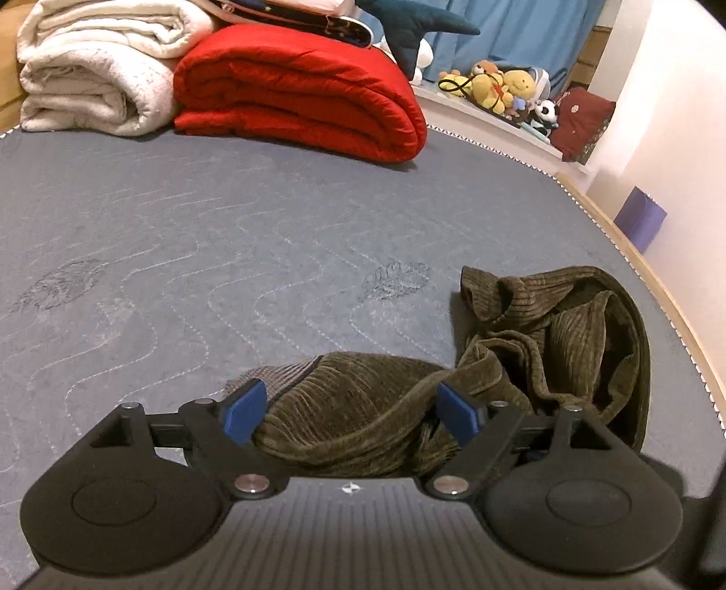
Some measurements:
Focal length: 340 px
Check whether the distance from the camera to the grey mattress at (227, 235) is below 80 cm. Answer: Yes
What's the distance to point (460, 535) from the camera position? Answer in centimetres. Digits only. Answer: 4.6
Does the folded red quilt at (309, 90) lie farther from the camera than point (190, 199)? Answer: Yes
